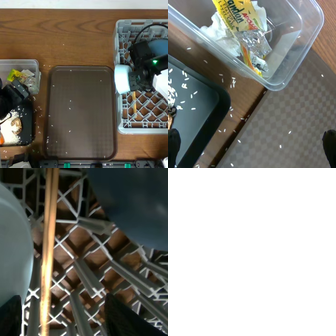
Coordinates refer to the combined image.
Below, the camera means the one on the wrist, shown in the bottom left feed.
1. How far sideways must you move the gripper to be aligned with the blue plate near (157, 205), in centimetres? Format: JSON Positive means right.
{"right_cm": 6.5}
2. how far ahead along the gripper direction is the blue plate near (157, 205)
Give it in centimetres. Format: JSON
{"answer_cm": 3.6}
